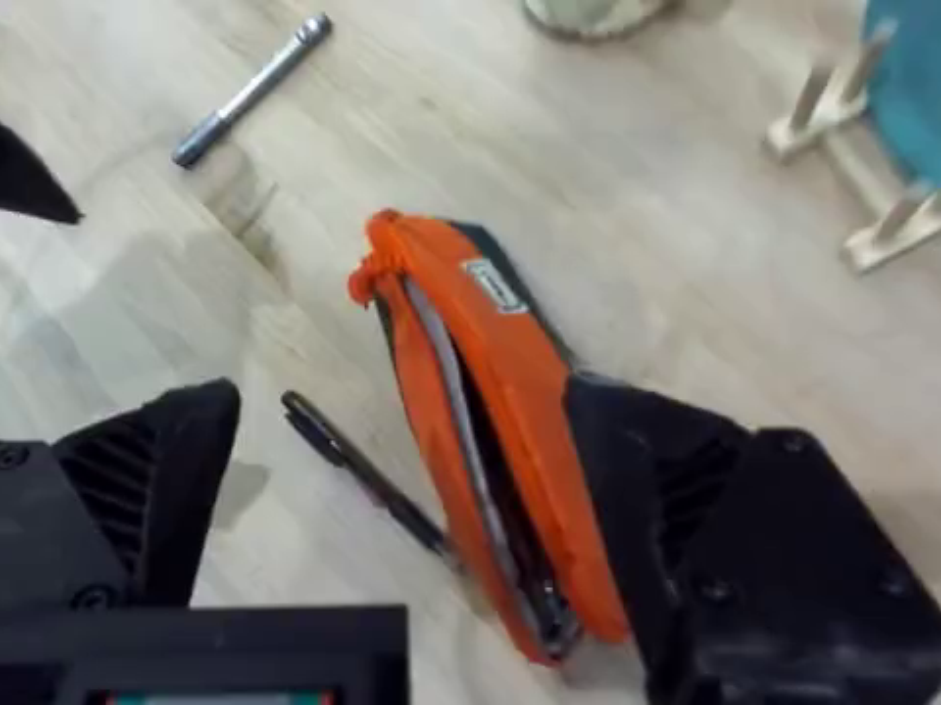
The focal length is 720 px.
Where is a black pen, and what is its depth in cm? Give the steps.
Location: (357, 470)
Edge pixels: (282, 395), (445, 556)
Size in pixels = √((445 - 282)² + (556 - 395)²) = 229 px
Real size ≈ 13.4 cm
Distance from the camera = focal length · real size / size in pixels = 720 · 13.4 / 229 = 42.1 cm
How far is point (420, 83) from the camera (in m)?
0.449
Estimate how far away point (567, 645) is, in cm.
30.5
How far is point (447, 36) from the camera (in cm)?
44.8
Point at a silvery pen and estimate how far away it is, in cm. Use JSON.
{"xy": [251, 93], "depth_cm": 48.5}
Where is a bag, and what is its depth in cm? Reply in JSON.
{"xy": [477, 423], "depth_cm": 30.3}
